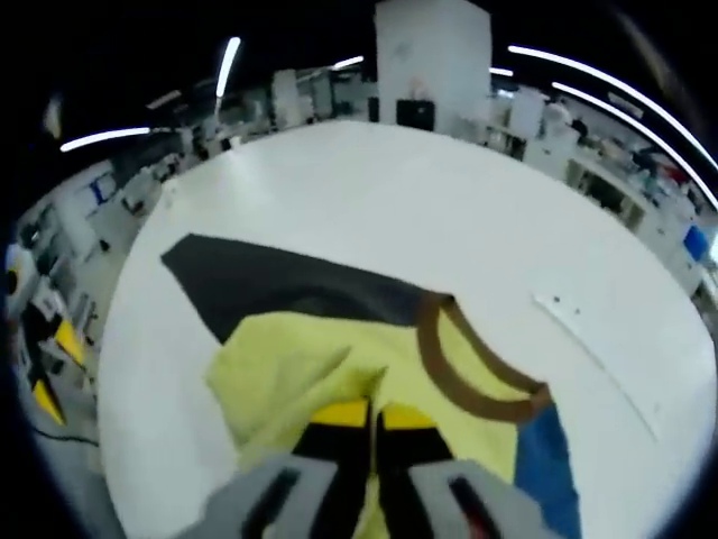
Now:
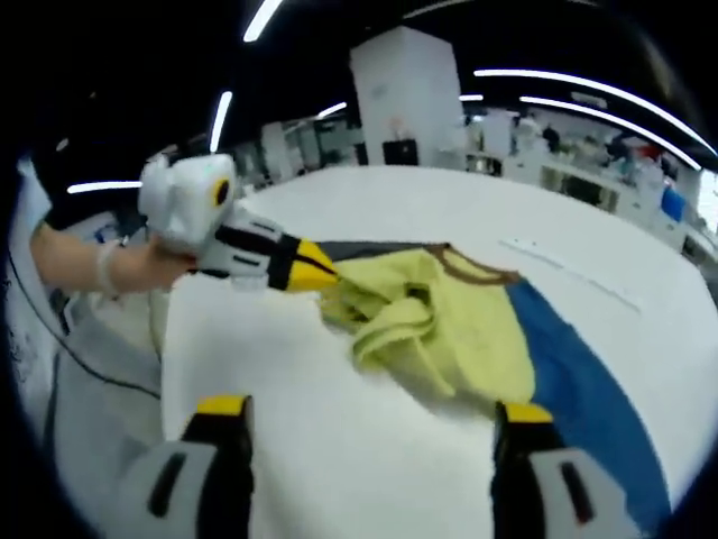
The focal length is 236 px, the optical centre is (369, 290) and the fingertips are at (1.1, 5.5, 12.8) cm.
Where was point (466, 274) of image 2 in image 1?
[463, 383]
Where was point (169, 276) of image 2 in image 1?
out of view
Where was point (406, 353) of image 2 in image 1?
out of view
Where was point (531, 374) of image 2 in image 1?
out of view
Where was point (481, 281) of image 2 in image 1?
[485, 404]
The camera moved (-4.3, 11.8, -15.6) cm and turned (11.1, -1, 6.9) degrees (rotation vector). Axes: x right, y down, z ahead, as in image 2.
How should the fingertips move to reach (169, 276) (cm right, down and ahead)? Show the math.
Same point in image 1: out of view, so can't triangulate
Depth ~ 16.0 cm
Right of the camera ~ -18.5 cm
Down from the camera ~ -1.3 cm
Offset = (right, down, depth) - fingertips = (-18.5, -1.3, 16.0) - (1.1, 5.5, 12.8) = (-19.6, -6.8, 3.2) cm
If I closed now, would that point be between the fingertips? no
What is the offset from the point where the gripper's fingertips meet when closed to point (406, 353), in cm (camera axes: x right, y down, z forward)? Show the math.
Same point in image 1: out of view, so can't triangulate
Depth ~ 19.1 cm
Right of the camera = (x - centre x) * depth / focal length = (406 - 369) * 19.1 / 236 = 3.0 cm
Down from the camera = (y - centre y) * depth / focal length = (353 - 290) * 19.1 / 236 = 5.1 cm
Offset = (right, down, depth) - fingertips = (3.0, 5.1, 19.1) - (1.1, 5.5, 12.8) = (1.9, -0.4, 6.3) cm
If I closed now, would that point be between the fingertips? no
